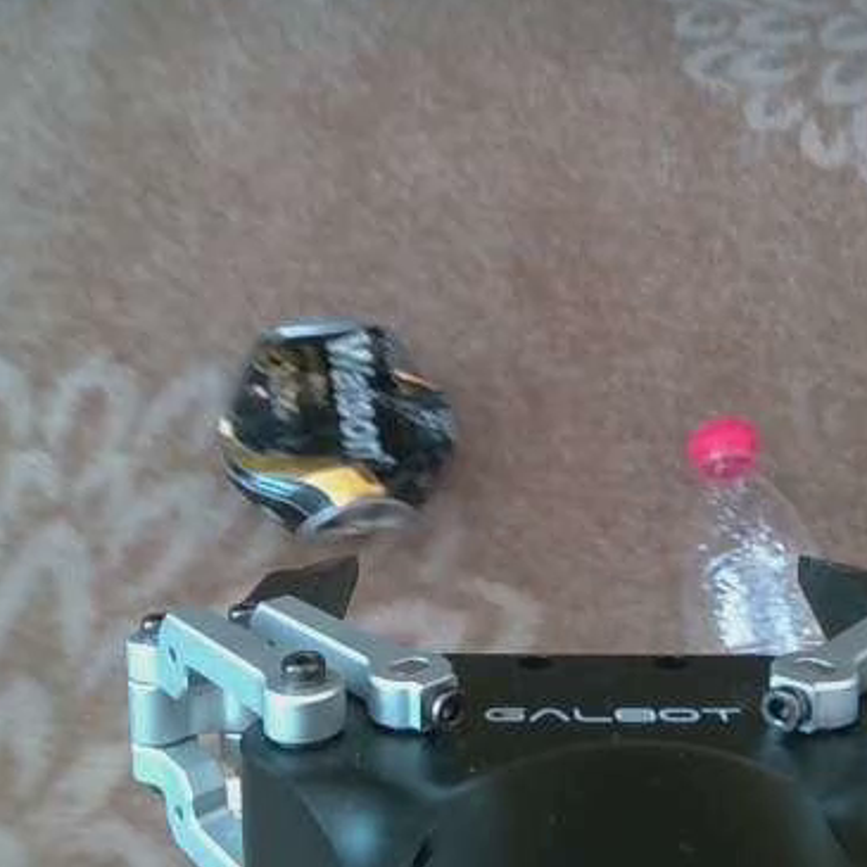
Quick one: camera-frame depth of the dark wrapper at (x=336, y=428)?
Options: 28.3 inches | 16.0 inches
16.0 inches

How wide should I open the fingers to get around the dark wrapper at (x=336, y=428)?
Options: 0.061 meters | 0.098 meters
0.098 meters

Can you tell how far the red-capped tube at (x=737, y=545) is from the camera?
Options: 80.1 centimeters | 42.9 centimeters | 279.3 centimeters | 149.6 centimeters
42.9 centimeters

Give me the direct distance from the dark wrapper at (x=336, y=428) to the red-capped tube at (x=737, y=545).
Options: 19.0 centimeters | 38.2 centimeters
19.0 centimeters

